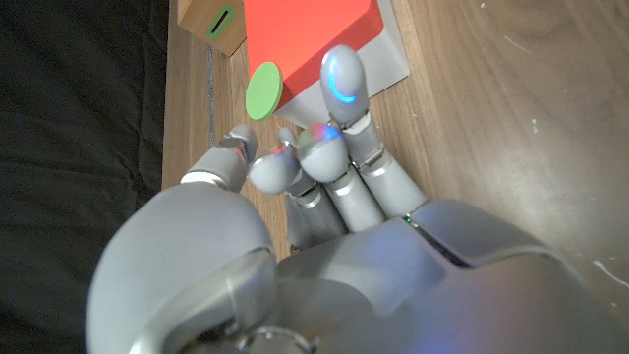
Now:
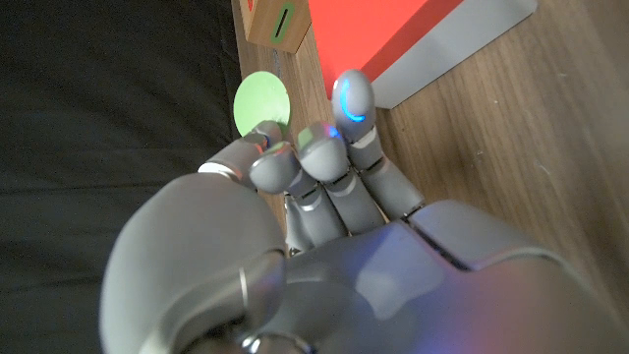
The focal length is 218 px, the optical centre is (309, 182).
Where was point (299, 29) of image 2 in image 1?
[237, 35]
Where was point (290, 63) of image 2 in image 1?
[223, 64]
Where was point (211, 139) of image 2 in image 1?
[110, 121]
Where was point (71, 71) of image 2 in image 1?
out of view
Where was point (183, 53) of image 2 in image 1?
[92, 15]
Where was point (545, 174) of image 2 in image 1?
hidden
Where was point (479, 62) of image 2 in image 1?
[370, 95]
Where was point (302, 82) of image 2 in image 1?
[232, 84]
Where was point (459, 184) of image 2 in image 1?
hidden
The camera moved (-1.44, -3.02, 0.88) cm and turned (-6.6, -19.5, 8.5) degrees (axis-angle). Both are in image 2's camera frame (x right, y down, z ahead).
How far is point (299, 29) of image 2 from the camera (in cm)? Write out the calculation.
In image 1: (237, 35)
Lens distortion: small, but non-square pixels can throw off triangulation
Depth ≈ 36.2 cm
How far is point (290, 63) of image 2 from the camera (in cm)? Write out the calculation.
In image 1: (223, 64)
Lens distortion: small, but non-square pixels can throw off triangulation
Depth ≈ 41.7 cm
